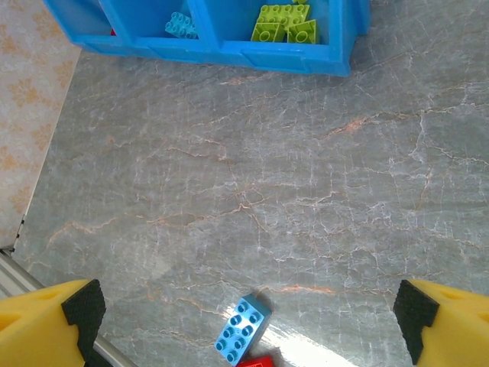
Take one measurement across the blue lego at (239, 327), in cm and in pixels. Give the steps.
True span ≈ 3.2 cm
Edges: (228, 320), (254, 338)
Apparent span = √((254 - 228)² + (338 - 320)²) = 32 px
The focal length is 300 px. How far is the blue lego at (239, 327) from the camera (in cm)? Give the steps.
Depth = focal length · true span / apparent span = 300 · 3.2 / 32 = 30.0 cm
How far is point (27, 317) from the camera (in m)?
0.067
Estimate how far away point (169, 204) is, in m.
0.404
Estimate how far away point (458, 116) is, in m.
0.265
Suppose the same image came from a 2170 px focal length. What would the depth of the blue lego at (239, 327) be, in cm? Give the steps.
Depth = focal length · true span / apparent span = 2170 · 3.2 / 32 = 217.0 cm
